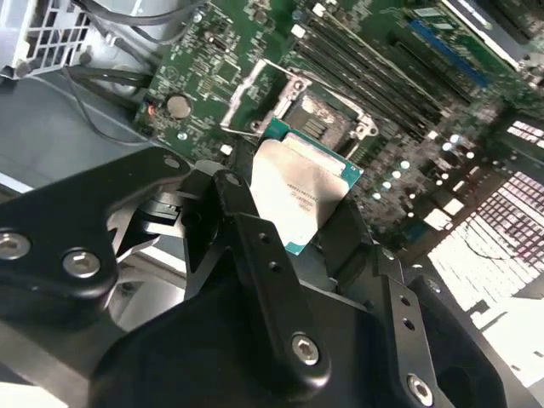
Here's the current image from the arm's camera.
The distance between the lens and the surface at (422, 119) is 30.7 cm.
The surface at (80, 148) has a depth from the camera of 24.4 cm.
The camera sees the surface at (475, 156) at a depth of 32.4 cm.
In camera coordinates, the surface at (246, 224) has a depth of 8.8 cm.
